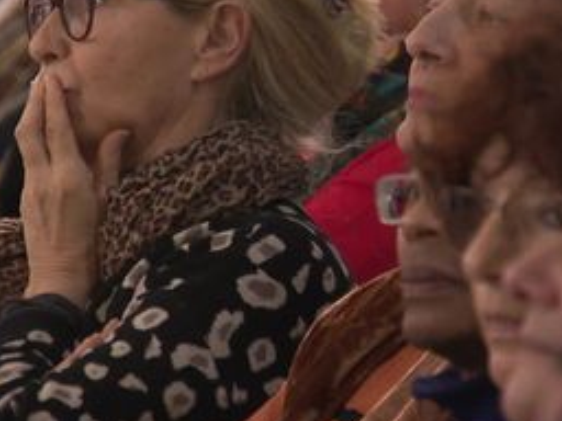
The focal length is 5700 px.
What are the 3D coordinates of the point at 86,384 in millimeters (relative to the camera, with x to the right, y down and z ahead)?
(-174, 156, 5098)

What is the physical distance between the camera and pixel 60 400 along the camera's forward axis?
5078mm

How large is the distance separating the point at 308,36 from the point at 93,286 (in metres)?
0.37

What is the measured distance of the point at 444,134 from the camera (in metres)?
4.16

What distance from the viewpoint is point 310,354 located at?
5023mm

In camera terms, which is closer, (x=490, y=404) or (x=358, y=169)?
(x=490, y=404)

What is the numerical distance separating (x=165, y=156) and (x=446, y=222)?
53.3 inches

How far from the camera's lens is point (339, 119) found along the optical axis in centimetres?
644

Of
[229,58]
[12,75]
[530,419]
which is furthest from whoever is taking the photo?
[12,75]

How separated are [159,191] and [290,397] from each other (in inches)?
20.8

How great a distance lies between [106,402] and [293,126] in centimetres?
73

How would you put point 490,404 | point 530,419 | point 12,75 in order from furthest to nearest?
1. point 12,75
2. point 490,404
3. point 530,419

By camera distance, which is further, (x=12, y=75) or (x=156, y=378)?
(x=12, y=75)

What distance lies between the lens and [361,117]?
6.43 metres

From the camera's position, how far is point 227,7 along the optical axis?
5.65 metres

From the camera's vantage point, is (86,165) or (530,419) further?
(86,165)

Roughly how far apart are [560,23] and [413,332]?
557mm

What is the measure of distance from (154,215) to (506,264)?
5.02 ft

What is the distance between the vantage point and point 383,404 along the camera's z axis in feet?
16.0

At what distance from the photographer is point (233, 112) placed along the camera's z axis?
5.74m

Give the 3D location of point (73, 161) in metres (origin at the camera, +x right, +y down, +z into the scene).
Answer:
(-0.20, -0.05, 5.61)

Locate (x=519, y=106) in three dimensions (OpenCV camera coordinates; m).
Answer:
(0.17, -0.07, 3.98)

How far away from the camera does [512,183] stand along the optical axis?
406 cm
